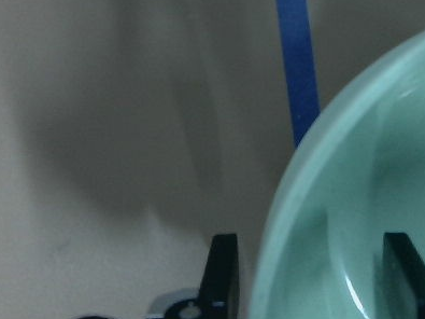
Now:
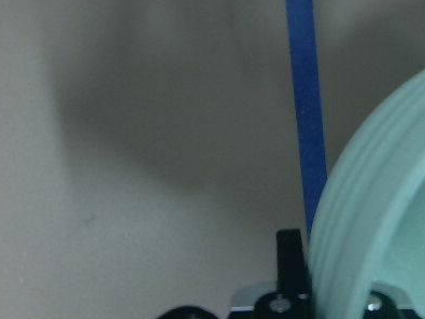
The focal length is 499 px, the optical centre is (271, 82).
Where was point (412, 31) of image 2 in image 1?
[419, 22]
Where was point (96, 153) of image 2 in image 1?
[68, 170]
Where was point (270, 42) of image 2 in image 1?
[260, 39]
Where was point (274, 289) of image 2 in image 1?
on the gripper
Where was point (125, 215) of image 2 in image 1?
[103, 238]
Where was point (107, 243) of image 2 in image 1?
[84, 270]
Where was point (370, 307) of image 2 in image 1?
on the gripper
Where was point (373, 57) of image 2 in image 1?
[377, 52]
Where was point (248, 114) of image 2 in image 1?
[237, 121]
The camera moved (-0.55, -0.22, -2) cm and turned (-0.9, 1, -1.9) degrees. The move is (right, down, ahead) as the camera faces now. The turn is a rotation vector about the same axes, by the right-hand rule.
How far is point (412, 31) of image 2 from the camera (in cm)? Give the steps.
In image 1: (419, 22)
Lens distortion: small
Corrected for the turn = (419, 22) rotated by (0.9, -1, 1.9) degrees = (412, 19)
Disparity in y = 19 - 31 = -12 px
Pixels from centre = 19 - 82 = -63 px
Depth = (focal length · move down - pixels from centre · move ahead) / disparity = (499 · (-0.22) - (-63) · (-2)) / (-12) = (-109.78 - 126) / (-12) = -235.78 / (-12) = 19.6 cm
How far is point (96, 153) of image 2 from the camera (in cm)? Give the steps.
In image 1: (68, 170)
Lens distortion: small
Corrected for the turn = (68, 170) rotated by (0.9, -1, 1.9) degrees = (56, 156)
Disparity in x = 56 - 96 = -40 px
Pixels from centre = 56 - 271 = -215 px
Depth = (focal length · move right - pixels from centre · move ahead) / disparity = (499 · (-0.55) - (-215) · (-2)) / (-40) = (-274.45 - 430) / (-40) = -704.45 / (-40) = 17.6 cm
